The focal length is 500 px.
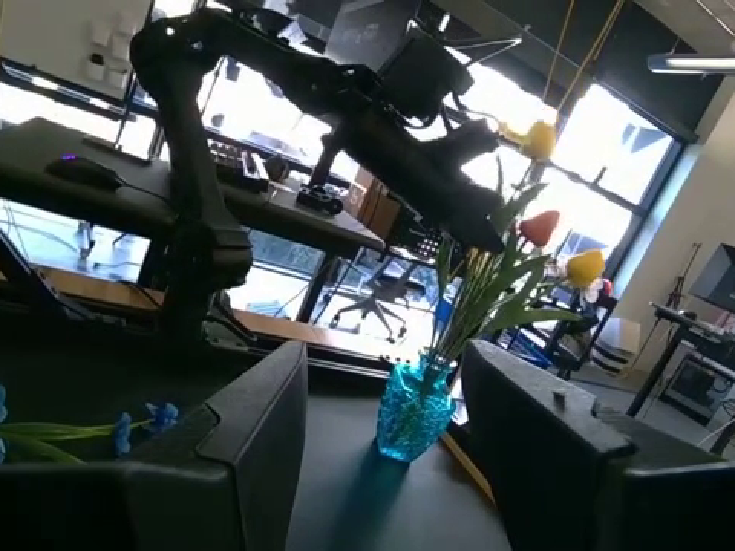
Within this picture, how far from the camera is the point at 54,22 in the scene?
2555mm

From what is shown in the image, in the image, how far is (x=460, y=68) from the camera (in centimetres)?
43.8

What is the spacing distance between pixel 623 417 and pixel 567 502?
1.5 cm

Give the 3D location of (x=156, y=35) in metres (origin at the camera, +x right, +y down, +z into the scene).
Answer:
(-0.242, -0.275, 0.556)

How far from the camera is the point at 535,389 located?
0.262ft

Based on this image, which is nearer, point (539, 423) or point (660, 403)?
point (539, 423)

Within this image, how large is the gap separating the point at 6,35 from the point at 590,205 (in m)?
4.683

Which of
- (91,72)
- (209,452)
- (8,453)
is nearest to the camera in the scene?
(209,452)

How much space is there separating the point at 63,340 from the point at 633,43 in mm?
4775

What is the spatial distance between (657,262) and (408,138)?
5421 mm

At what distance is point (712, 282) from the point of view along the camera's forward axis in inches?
124.67

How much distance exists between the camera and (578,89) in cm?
414.8

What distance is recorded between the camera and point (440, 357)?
1.850 ft

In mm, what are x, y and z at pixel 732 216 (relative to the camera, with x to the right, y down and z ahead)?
(3631, -587, 5085)

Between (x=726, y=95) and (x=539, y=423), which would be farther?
(x=726, y=95)

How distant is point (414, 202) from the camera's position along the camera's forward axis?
48.5 cm

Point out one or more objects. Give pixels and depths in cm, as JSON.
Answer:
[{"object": "blue vase", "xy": [415, 406], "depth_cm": 55.0}]

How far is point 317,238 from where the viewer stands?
1.037 m
